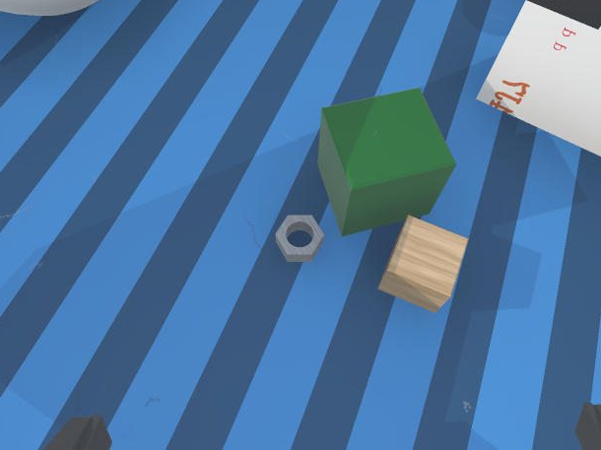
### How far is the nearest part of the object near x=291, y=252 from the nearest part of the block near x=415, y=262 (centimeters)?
3

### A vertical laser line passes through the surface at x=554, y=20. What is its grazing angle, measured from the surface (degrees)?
0

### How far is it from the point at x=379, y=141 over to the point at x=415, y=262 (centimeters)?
4

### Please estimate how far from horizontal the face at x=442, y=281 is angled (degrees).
0

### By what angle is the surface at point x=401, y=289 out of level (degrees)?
90

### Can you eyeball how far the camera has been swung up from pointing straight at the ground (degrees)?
24

